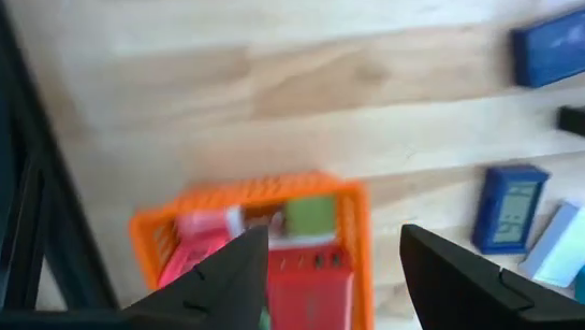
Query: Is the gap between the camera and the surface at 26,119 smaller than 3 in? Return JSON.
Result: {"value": false}
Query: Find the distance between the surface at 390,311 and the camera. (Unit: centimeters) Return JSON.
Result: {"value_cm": 25.6}
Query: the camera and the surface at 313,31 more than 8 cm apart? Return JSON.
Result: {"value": true}
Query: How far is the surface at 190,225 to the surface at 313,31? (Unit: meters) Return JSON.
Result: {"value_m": 0.118}
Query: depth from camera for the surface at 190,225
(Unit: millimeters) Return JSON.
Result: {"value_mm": 179}
